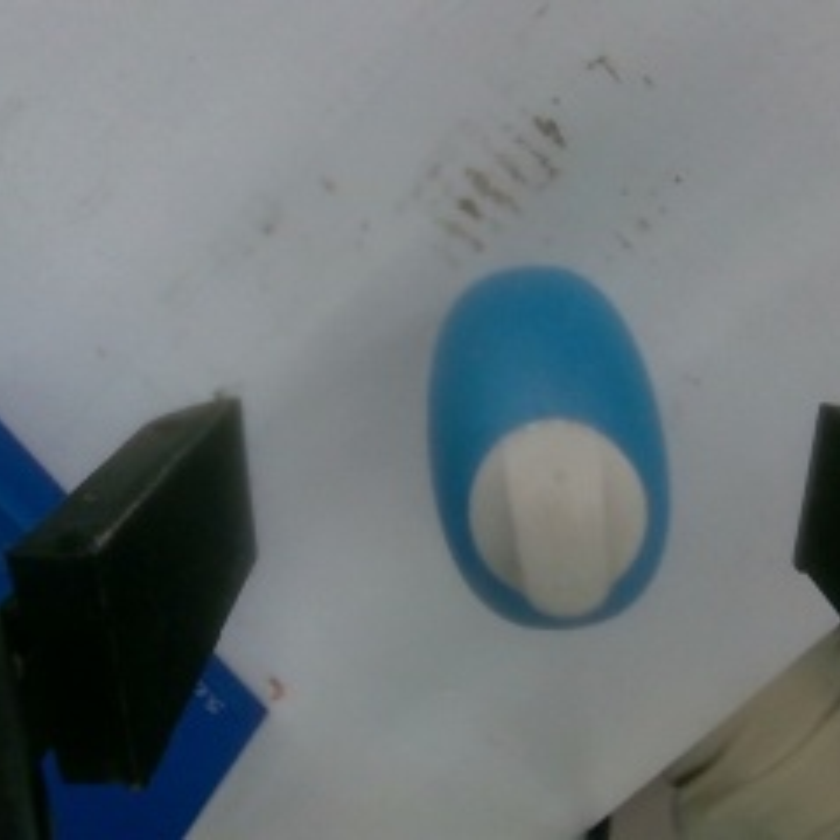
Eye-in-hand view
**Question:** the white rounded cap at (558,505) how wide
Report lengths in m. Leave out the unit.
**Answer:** 0.033

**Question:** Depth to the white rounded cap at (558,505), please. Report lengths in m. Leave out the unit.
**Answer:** 0.134

